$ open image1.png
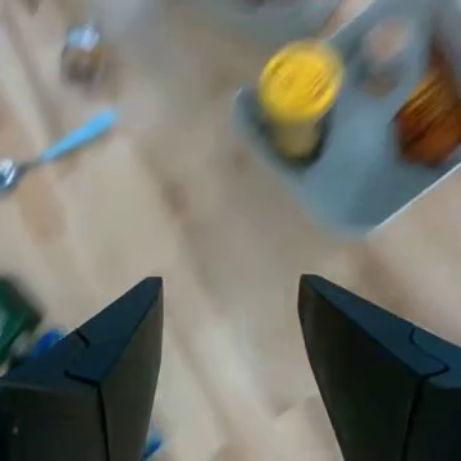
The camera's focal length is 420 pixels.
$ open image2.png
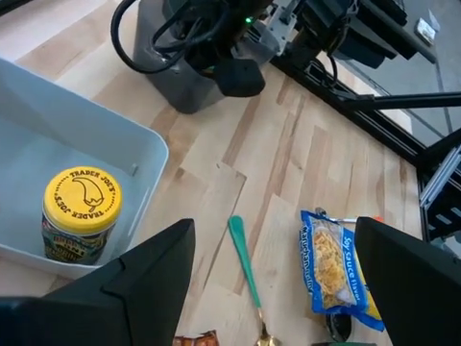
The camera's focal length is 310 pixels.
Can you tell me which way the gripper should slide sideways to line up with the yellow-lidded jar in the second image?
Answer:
left
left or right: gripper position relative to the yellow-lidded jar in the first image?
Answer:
left
